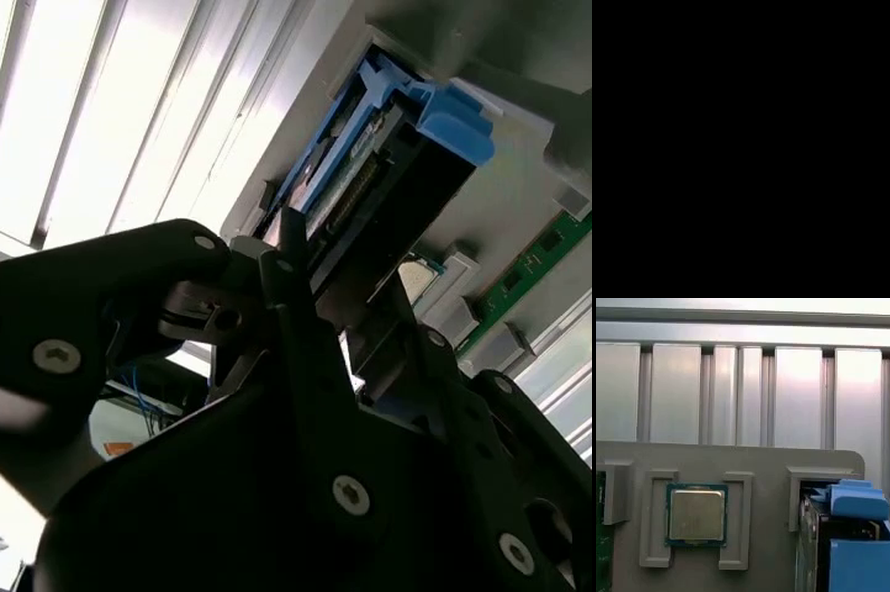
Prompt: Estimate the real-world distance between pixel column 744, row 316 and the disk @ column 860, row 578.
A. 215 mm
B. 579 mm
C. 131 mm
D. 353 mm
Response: A

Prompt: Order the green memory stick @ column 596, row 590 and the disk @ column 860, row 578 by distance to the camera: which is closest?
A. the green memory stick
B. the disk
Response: B

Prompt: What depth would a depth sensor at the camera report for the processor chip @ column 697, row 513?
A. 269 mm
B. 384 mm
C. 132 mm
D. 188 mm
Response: A

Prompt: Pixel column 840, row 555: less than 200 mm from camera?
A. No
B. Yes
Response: B

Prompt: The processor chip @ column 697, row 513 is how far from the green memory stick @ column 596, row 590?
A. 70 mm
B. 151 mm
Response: A

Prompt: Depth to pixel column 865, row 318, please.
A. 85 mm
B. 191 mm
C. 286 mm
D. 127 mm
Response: C

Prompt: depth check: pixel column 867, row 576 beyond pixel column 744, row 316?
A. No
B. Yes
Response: A

